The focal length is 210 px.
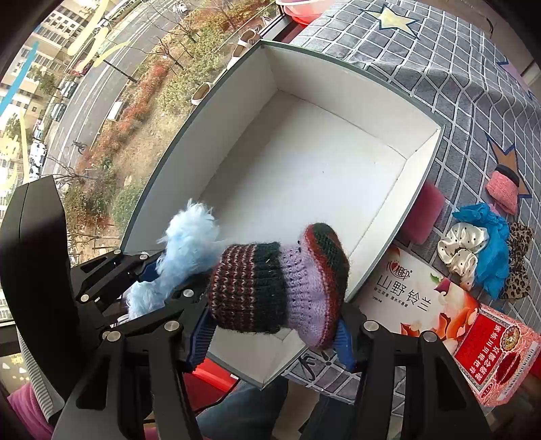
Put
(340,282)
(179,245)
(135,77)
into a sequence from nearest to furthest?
(340,282), (179,245), (135,77)

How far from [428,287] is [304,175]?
177 mm

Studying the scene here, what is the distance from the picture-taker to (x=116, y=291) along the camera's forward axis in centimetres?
11.5

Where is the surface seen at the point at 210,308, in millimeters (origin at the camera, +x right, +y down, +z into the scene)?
(-29, 36, 90)

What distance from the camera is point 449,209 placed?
0.191 m

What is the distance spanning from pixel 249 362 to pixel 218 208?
0.181 m

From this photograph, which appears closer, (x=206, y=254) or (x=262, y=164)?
(x=206, y=254)

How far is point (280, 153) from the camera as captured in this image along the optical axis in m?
0.240

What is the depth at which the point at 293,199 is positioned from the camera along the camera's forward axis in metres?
0.235

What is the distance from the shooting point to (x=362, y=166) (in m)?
0.217

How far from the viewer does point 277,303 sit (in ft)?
0.299

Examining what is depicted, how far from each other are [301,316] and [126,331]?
8.2 cm

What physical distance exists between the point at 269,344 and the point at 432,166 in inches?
11.57

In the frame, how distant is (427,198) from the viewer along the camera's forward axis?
0.183m

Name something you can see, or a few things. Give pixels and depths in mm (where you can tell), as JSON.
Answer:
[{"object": "dotted scrunchie", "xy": [460, 246]}, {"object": "grey checked cloth", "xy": [456, 68]}, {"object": "blue cloth", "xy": [490, 244]}, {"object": "printed carton", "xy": [439, 311], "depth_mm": 138}, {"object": "pink sponge", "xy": [422, 216], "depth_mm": 184}, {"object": "leopard scrunchie", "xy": [517, 257]}]

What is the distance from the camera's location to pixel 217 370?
563 mm

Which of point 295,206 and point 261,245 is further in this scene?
point 295,206

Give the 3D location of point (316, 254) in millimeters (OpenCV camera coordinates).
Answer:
(18, 10, 85)
